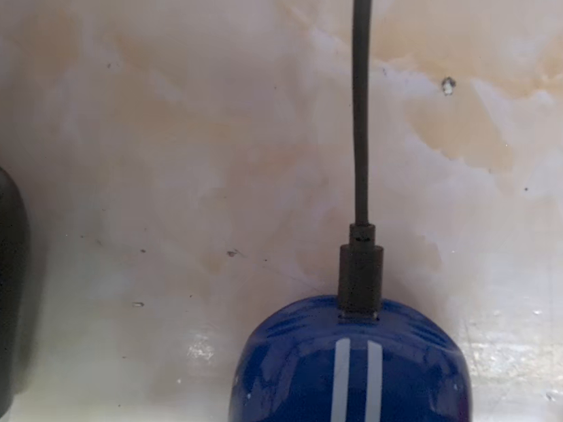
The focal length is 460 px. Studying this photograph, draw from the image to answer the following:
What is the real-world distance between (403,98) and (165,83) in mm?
57

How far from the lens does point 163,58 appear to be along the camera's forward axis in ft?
0.37

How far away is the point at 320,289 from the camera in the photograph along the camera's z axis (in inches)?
4.62

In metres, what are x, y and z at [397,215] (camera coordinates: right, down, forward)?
(0.030, 0.001, 0.112)

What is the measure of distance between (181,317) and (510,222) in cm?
8.8

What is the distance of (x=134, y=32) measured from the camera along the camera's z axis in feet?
0.37

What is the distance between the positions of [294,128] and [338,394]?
0.06 meters

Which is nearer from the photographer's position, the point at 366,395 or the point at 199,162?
the point at 366,395

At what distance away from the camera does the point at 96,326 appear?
0.412 ft

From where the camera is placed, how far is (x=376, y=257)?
10.0 cm

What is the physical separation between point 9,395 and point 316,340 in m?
0.08

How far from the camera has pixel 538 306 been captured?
112 millimetres

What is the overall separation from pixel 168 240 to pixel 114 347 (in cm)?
3.2

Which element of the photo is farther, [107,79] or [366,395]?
[107,79]

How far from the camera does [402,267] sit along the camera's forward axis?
11.4cm

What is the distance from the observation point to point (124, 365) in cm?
12.6

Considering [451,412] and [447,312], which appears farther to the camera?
[447,312]

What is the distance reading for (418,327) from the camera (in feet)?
0.33

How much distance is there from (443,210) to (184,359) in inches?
3.04

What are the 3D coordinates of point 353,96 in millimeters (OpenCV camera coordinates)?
(18, -26, 110)

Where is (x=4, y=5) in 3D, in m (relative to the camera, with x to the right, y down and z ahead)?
(-0.062, -0.043, 0.116)
